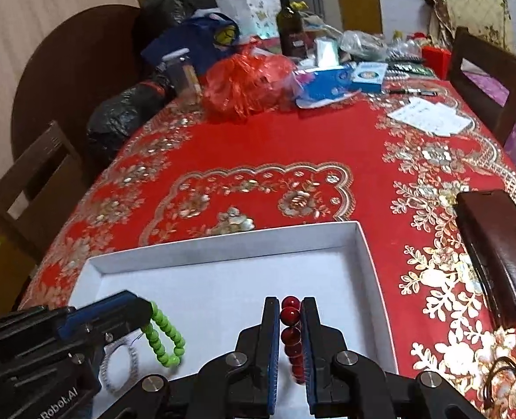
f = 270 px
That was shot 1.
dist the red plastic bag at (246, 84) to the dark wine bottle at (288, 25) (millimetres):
326
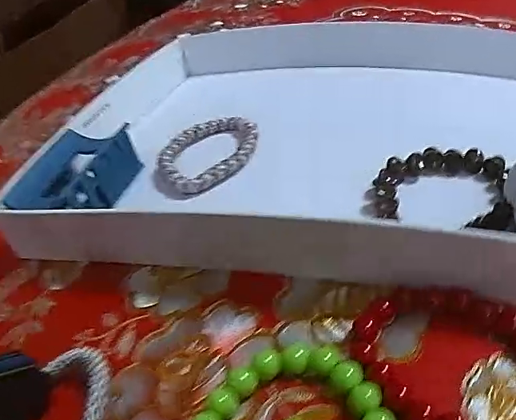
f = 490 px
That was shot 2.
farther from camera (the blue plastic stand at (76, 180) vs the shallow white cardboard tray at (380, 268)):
blue plastic stand
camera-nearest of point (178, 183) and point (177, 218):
point (177, 218)
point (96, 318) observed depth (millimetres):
194
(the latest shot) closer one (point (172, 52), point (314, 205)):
point (314, 205)
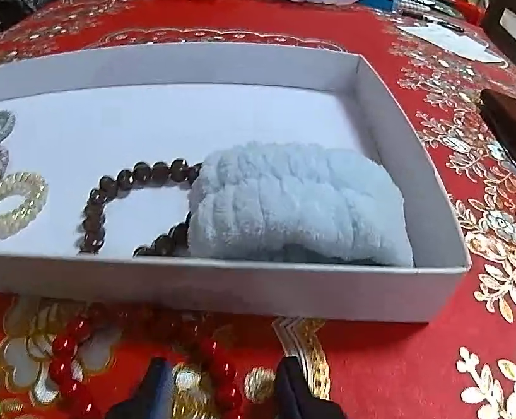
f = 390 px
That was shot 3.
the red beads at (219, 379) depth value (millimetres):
118
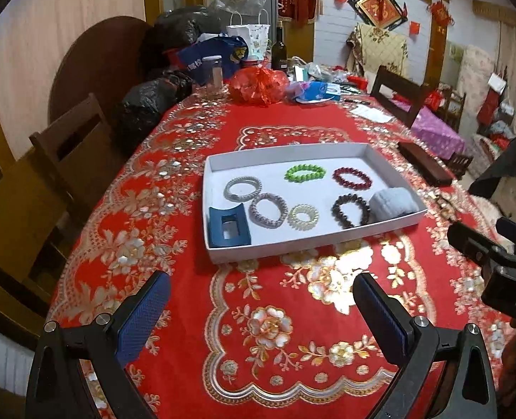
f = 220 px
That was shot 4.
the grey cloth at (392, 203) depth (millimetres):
267
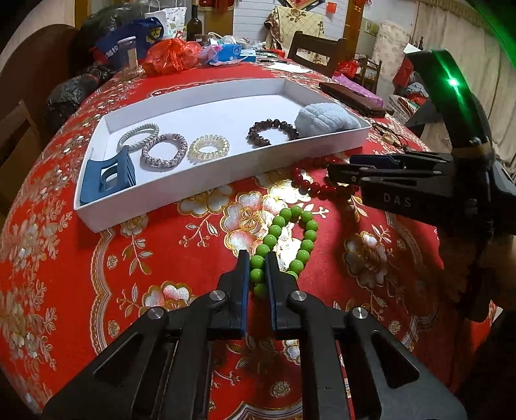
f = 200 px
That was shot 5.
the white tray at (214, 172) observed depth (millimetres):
156
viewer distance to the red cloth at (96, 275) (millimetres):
112
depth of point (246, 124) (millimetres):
247
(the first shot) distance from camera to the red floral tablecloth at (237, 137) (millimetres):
505
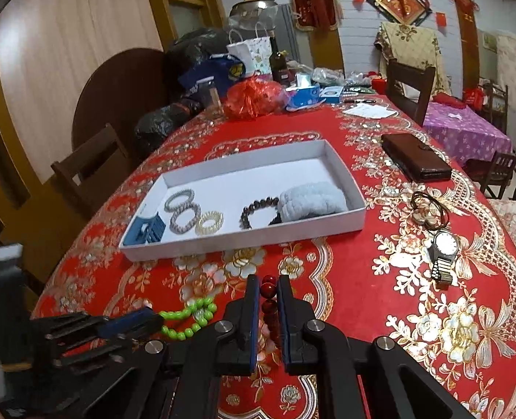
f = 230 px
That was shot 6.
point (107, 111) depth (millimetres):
921
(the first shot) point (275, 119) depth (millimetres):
527
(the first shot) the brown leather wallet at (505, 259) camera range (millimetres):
177
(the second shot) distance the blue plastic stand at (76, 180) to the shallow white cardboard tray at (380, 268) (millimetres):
149
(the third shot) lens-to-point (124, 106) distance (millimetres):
262
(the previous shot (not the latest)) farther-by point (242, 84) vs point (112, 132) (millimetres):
62
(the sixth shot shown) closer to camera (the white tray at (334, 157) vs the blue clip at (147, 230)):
blue clip
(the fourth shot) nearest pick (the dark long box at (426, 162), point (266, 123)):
dark long box at (426, 162)
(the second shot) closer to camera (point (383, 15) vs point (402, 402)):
point (402, 402)
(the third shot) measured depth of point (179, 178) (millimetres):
191
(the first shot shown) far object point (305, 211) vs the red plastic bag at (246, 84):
red plastic bag at (246, 84)
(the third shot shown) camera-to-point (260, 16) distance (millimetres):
481
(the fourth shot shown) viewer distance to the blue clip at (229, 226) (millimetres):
297
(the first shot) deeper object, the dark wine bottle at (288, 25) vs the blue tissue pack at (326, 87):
dark wine bottle
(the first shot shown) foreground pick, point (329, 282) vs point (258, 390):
point (258, 390)
